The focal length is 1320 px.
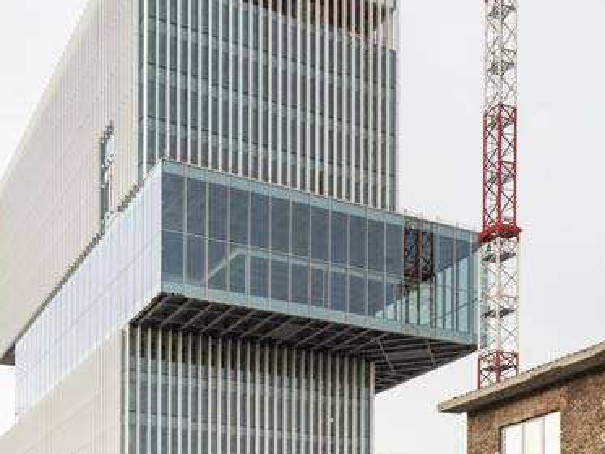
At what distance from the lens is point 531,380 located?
35429 millimetres

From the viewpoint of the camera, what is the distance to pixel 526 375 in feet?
117

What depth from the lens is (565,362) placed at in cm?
3377

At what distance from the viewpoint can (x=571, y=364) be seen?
3350 centimetres

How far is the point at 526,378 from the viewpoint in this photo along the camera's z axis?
35548mm

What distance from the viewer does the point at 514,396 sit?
1442 inches

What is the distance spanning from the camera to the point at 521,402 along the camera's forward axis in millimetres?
36388

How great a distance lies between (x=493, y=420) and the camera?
37.6 metres

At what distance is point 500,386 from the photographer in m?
36.9
